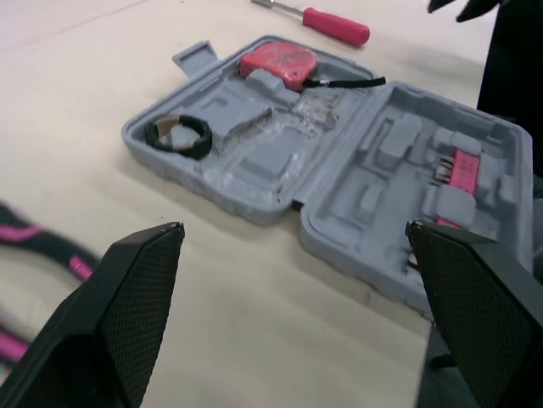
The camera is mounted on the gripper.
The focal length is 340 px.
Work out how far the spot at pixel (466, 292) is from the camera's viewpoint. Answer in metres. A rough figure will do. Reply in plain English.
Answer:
Relative to the camera, the spot at pixel (466, 292) sits at a depth of 0.07 metres.
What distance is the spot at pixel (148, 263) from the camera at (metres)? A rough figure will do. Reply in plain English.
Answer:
The z-distance from the camera to the spot at pixel (148, 263) is 0.07 metres.
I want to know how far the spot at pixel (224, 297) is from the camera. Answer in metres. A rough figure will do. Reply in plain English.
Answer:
From the lens, the spot at pixel (224, 297) is about 0.17 metres away.
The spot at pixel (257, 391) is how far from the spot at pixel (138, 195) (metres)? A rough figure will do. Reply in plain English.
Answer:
Straight-line distance, the spot at pixel (138, 195) to the spot at pixel (257, 391): 0.13 metres.
